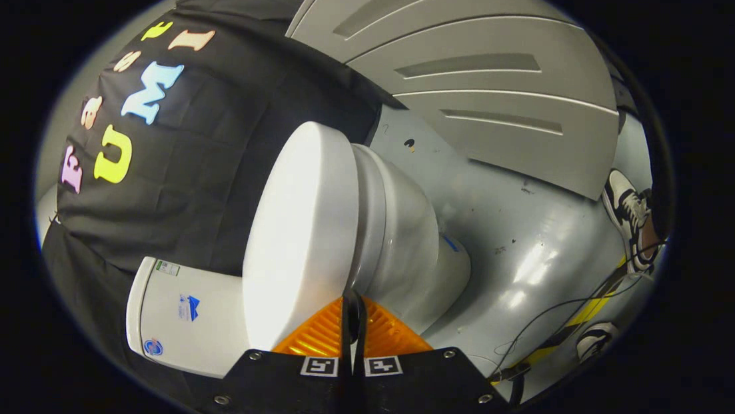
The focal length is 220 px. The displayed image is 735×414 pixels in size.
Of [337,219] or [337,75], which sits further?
[337,75]

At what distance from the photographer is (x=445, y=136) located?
0.412m

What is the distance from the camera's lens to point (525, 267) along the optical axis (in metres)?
0.343

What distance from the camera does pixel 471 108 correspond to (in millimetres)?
256

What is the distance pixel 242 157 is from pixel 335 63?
2.099 feet

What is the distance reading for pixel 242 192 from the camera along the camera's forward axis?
2.832 ft

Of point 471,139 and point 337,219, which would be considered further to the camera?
point 471,139

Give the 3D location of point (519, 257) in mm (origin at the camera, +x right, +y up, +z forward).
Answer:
(315, -117, 360)

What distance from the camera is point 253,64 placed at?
2.176 feet

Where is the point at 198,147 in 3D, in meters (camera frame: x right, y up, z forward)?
(-0.725, 0.299, 0.701)

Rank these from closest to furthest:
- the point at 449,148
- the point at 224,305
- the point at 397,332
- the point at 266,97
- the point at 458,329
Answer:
1. the point at 397,332
2. the point at 224,305
3. the point at 458,329
4. the point at 449,148
5. the point at 266,97

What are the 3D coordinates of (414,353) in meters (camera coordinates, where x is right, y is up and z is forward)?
(0.020, -0.068, 0.068)

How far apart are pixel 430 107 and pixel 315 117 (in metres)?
0.723

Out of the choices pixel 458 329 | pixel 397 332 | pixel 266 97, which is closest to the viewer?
pixel 397 332

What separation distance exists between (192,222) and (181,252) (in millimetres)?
216

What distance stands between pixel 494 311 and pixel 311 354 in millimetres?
447

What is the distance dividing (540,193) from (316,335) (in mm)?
485

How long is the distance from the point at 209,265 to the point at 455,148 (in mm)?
1206

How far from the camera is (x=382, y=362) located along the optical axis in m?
0.064

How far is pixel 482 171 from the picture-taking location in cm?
47.1

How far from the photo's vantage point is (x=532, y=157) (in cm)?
27.5

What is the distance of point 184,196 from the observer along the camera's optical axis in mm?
736
